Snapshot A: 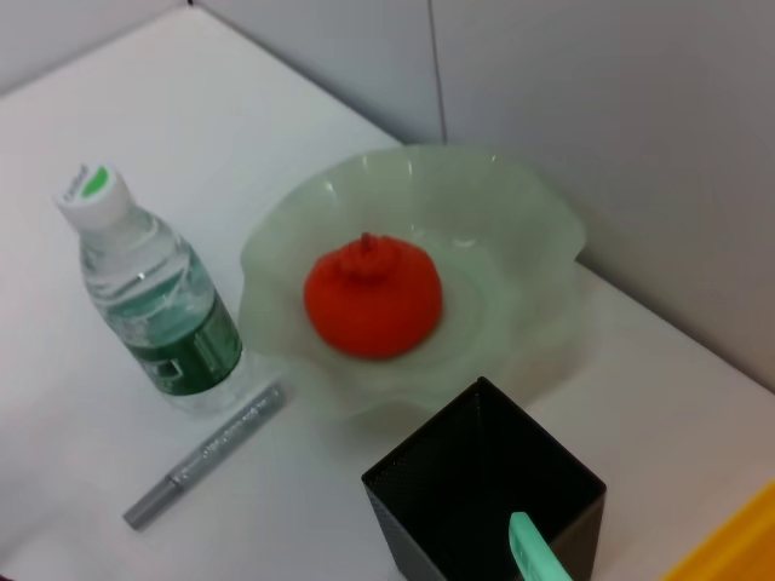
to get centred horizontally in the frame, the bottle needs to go right.
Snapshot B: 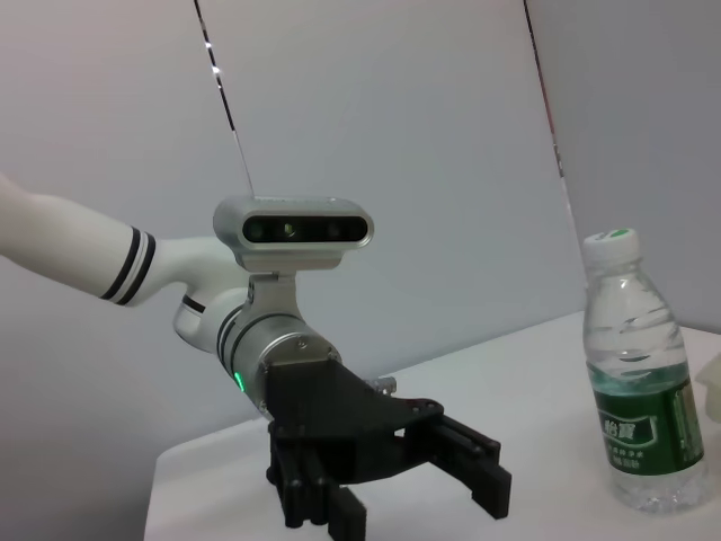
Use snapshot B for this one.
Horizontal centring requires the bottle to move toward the left.
